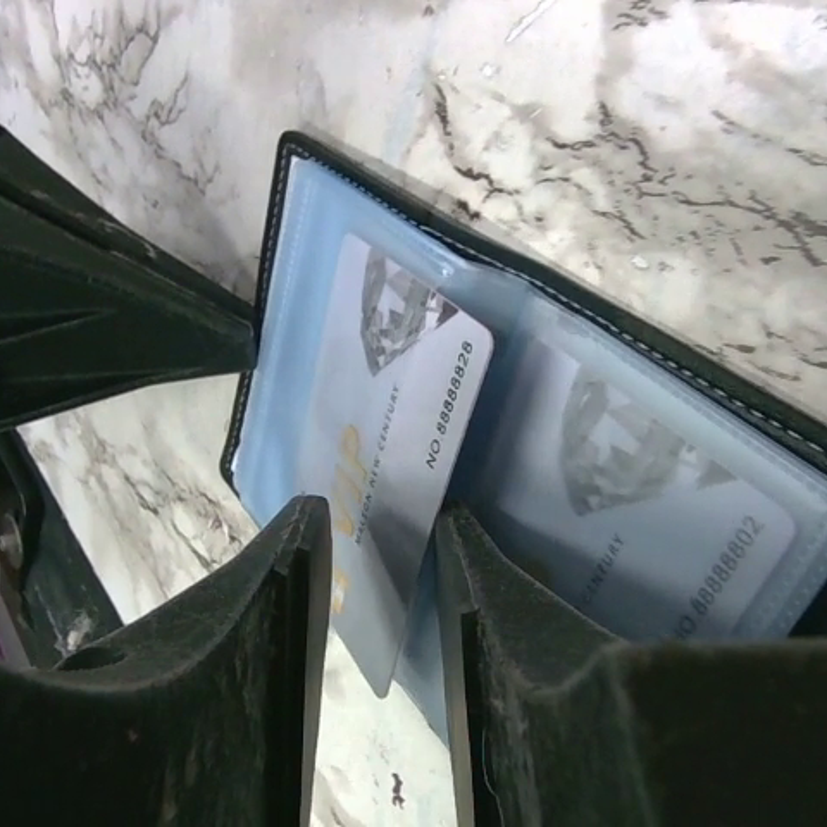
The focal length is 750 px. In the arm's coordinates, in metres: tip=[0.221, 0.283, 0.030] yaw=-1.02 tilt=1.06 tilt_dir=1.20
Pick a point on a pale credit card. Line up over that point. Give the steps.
Pale credit card: pixel (405, 345)
Going straight down, the gripper lands at: (391, 510)
Gap right in the picture: about 0.005 m
Gap up in the picture: about 0.033 m
Picture right, in the arm's axes = (cos(yaw), sin(yaw)) = (cos(-1.02), sin(-1.02)) = (0.523, -0.852)
Picture up, in the arm's axes = (-sin(yaw), cos(yaw)) = (0.852, 0.523)
Move = gap right * picture right + gap up * picture up = 0.005 * (0.523, -0.852) + 0.033 * (0.852, 0.523) = (0.031, 0.013) m
Target = tip + move = (0.221, 0.283) + (0.031, 0.013) = (0.252, 0.296) m
Length of the move = sqrt(0.031^2 + 0.013^2) = 0.034 m
Lined up before moving (within 0.02 m)? 0.034 >= 0.02, so no
